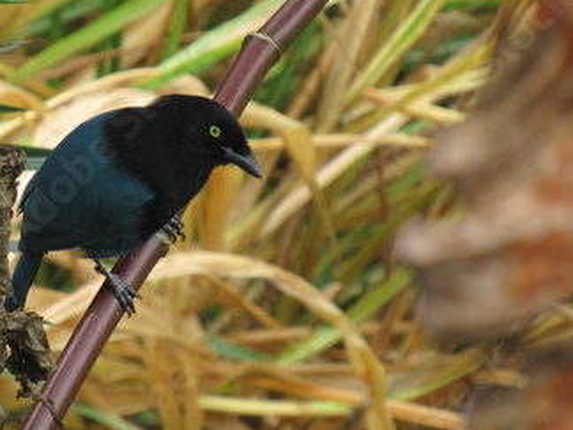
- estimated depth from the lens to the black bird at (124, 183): 162 centimeters
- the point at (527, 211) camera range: 75 centimeters
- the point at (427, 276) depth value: 76 centimeters
